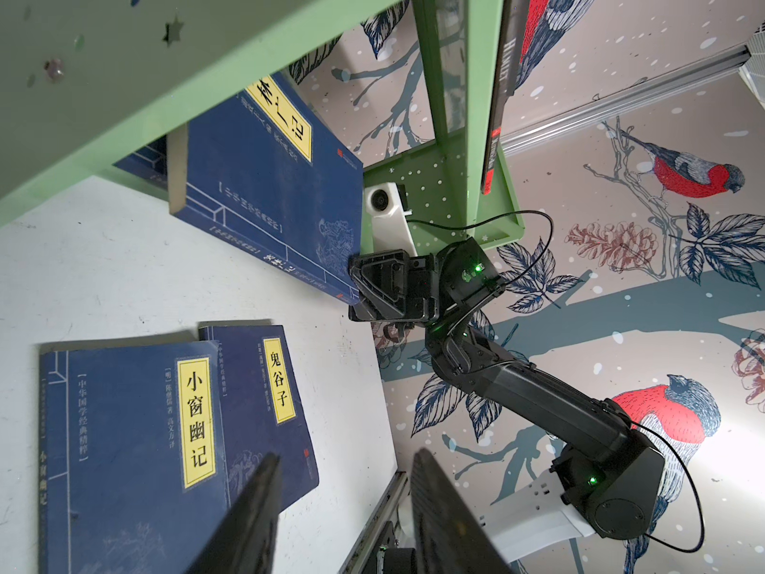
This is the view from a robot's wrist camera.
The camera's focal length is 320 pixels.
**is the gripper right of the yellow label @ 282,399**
Yes.

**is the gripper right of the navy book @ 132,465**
Yes.

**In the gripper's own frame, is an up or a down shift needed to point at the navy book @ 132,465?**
down

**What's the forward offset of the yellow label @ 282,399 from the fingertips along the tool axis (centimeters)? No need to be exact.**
22

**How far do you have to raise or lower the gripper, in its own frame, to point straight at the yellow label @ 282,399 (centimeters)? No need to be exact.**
20 down

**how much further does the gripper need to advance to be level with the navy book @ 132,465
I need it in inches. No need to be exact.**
3

